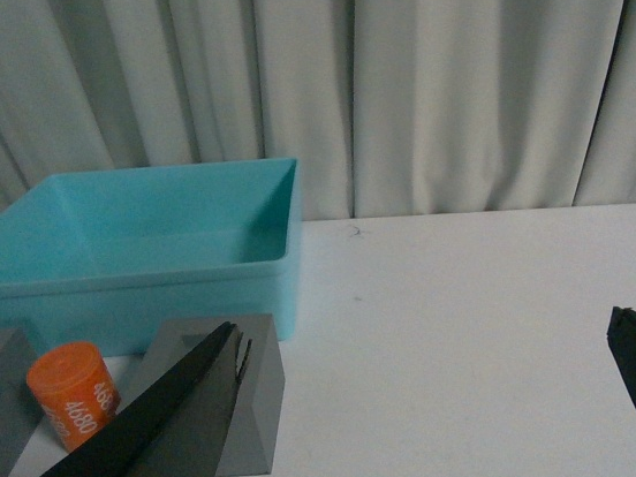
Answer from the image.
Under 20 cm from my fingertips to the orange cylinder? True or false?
false

